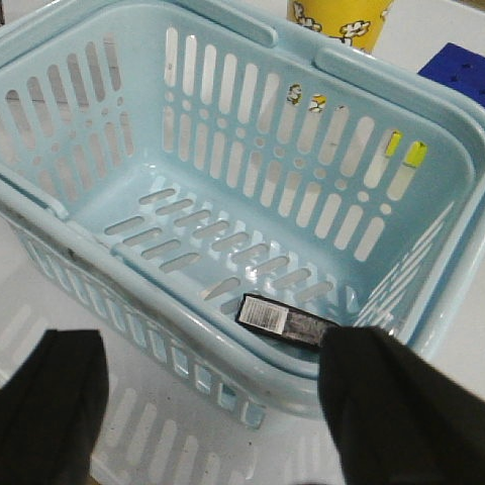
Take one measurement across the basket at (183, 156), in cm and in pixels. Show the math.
Physical size ~ 25.3 cm
Opposite edges: (109, 321), (295, 25)
Size in the image = sqrt((295 - 109)**2 + (321 - 25)**2) = 350 px
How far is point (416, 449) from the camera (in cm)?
7.6
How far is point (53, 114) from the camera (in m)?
0.377
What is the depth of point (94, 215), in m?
0.464
